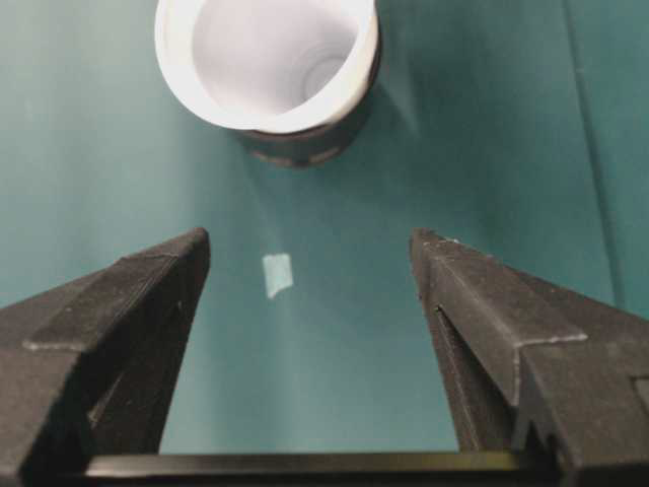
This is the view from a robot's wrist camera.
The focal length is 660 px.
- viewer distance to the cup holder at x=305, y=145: 10.5 inches
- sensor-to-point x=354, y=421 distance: 11.8 inches
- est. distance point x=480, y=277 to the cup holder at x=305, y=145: 6.5 inches
